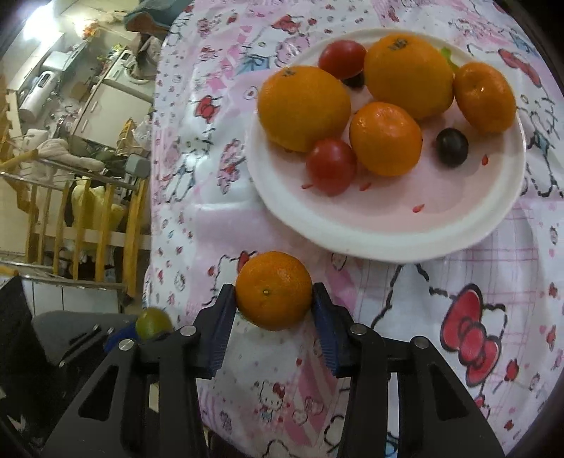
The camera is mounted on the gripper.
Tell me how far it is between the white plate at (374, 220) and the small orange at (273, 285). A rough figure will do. I get 0.06m.
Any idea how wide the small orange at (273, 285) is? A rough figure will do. Around 0.04m across.
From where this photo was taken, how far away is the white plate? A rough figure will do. It's about 0.11m away.
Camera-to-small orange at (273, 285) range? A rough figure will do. Somewhere near 0.10m.
